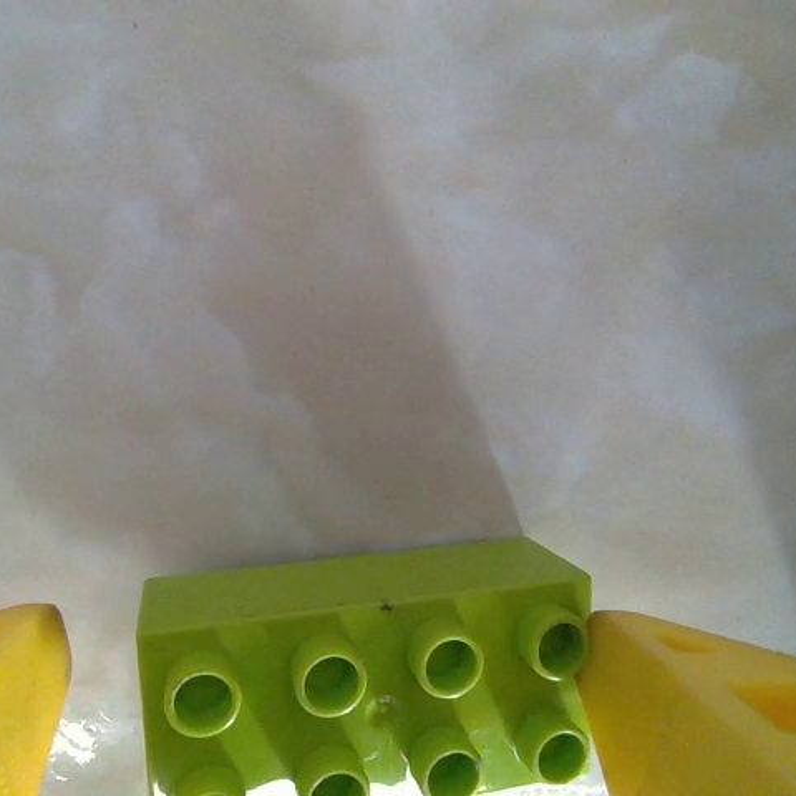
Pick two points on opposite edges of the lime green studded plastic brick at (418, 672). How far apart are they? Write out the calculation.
Actual size ≈ 5.9 cm
Edge pixels: (143, 696), (583, 659)
Apparent size = √((583 - 143)² + (696 - 659)²) = 442 px
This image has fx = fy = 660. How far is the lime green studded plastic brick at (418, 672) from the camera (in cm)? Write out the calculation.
Distance from the camera = focal length × actual size / apparent size = 660 × 5.9 / 442 = 8.8 cm
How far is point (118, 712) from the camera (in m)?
0.110
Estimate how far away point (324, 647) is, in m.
0.083
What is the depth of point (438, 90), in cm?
10.2
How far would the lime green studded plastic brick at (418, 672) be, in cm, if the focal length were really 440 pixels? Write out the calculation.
Distance from the camera = focal length × actual size / apparent size = 440 × 5.9 / 442 = 5.9 cm
